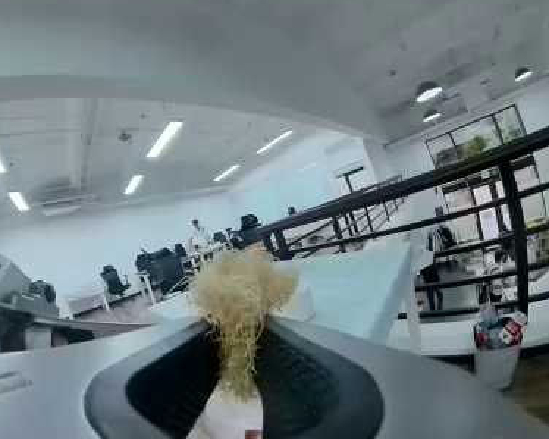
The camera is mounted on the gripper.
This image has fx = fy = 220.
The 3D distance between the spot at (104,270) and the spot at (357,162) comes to 24 feet.
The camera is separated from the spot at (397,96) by 16 feet.
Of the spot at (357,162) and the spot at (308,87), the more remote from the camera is the spot at (357,162).
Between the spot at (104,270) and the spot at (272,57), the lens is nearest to the spot at (272,57).
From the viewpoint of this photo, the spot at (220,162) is 19 feet away.
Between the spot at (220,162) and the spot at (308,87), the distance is 11 feet.
